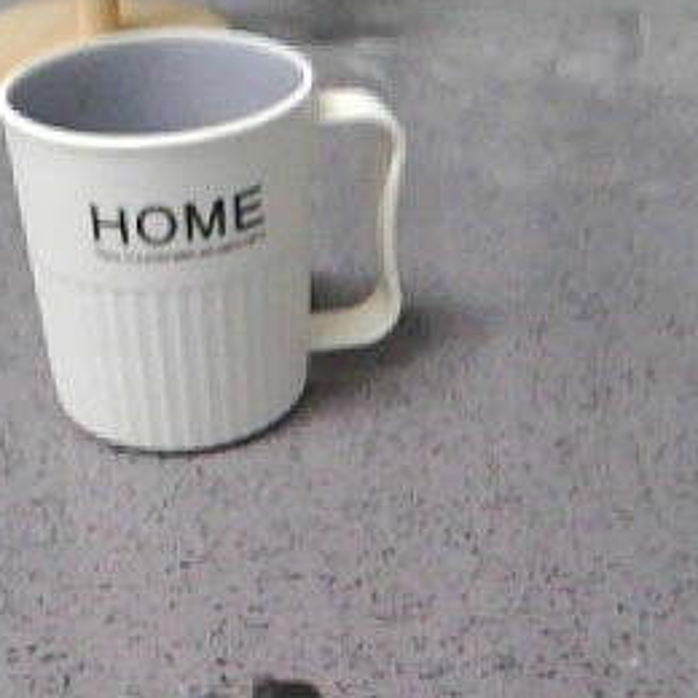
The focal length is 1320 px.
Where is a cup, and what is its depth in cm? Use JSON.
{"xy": [159, 143], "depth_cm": 31.2}
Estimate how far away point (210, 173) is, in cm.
32.0
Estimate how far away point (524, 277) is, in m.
0.44
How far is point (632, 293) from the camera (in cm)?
43.3
